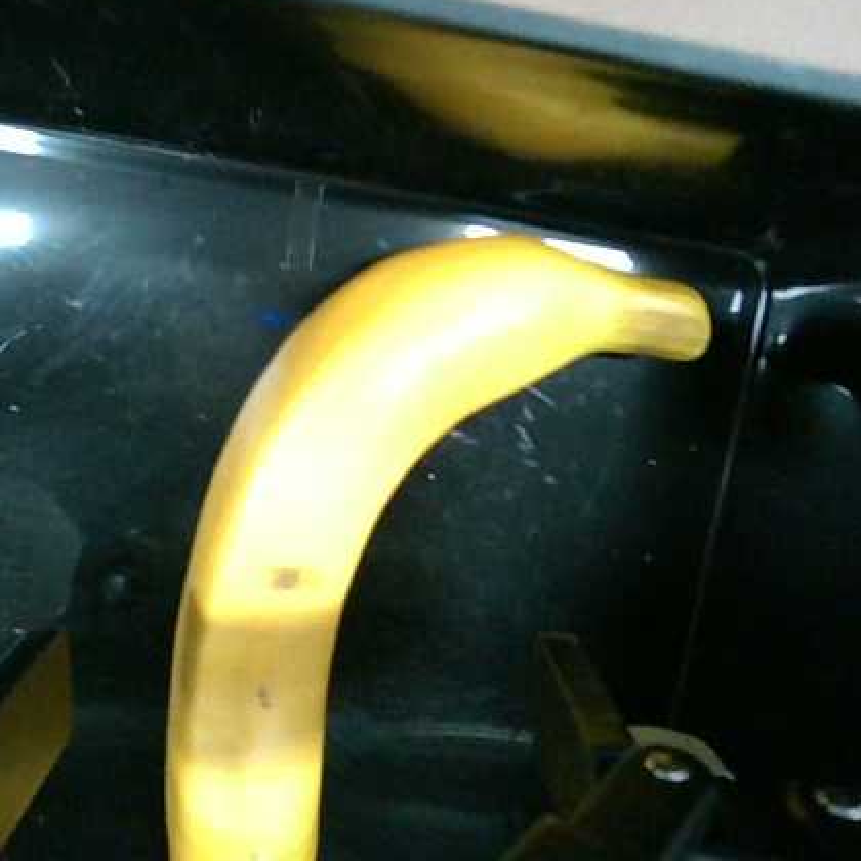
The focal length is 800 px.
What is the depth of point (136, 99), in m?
0.149
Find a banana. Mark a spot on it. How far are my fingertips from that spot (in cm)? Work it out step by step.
Where the fingertips would meet: pixel (301, 678), depth ≈ 16.4 cm
Banana: pixel (306, 556), depth ≈ 15.9 cm
Forward = object depth - fingertip depth = 15.9 - 16.4 = -0.5 cm
Right of the fingertips ≈ 0.1 cm
Down from the fingertips ≈ -2.6 cm
Straight-line distance = sqrt(forward^2 + right^2 + down^2) = sqrt((-0.5)^2 + 0.1^2 + (-2.6)^2) = 2.6 cm
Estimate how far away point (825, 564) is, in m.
0.177
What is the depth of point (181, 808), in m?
0.168
